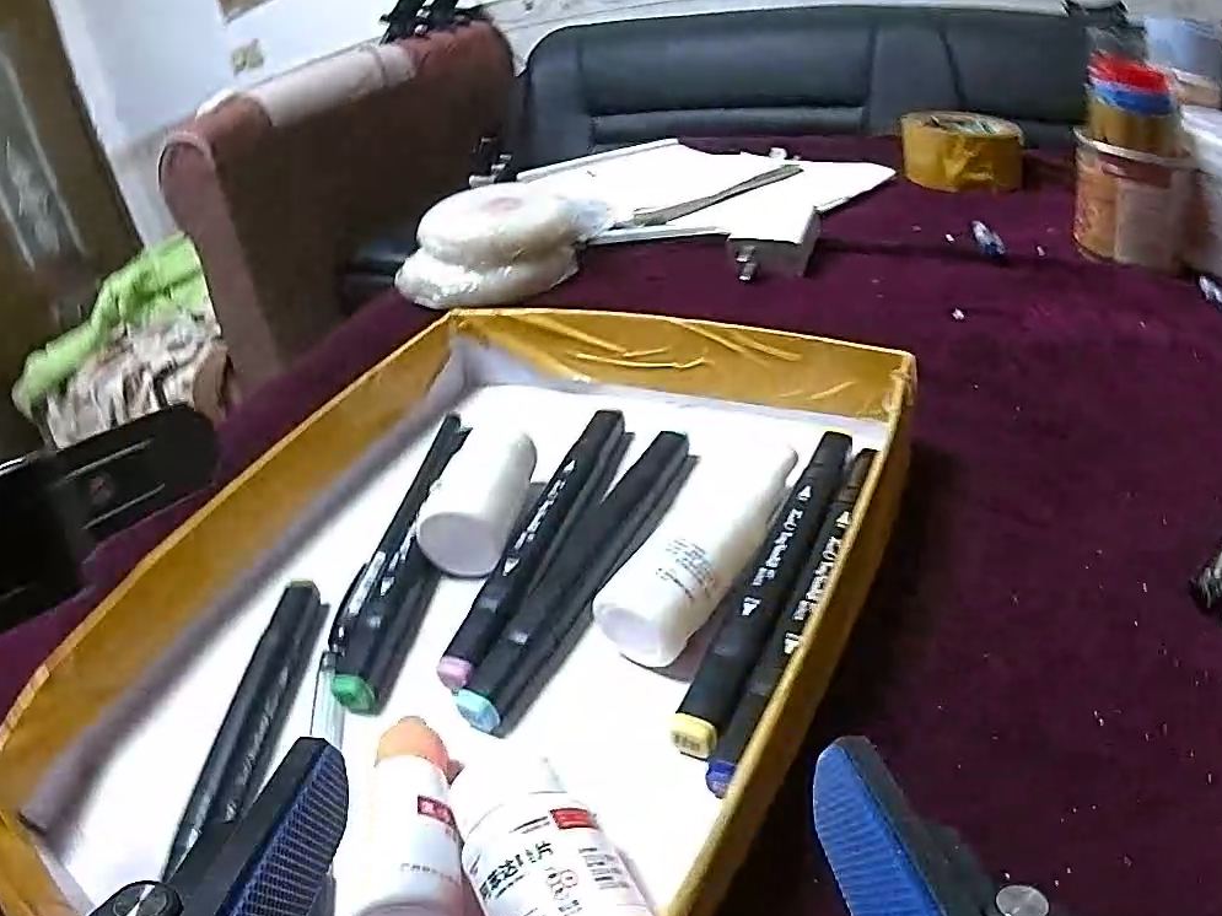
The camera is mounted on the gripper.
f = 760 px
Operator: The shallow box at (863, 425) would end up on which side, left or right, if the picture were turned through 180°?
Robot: Left.
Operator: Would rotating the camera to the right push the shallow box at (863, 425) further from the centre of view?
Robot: No.
